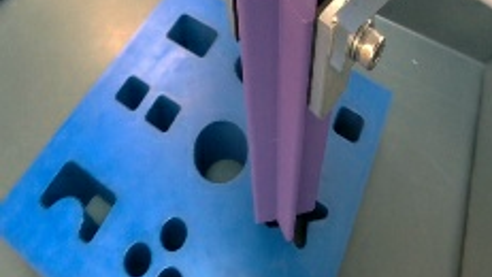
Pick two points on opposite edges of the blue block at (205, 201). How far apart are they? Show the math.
Physical size: about 22.7 cm
Endpoints: (65, 125), (336, 273)
Size in pixels = sqrt((336 - 65)^2 + (273 - 125)^2) = 309 px
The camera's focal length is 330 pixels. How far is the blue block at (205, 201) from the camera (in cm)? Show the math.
Distance = focal length * physical size / size in pixels = 330 * 22.7 / 309 = 24.2 cm
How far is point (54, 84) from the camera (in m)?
0.347
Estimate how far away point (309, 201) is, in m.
0.193
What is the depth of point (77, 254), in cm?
22.5
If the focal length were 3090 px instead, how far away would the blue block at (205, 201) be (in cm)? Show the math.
Distance = focal length * physical size / size in pixels = 3090 * 22.7 / 309 = 227.0 cm
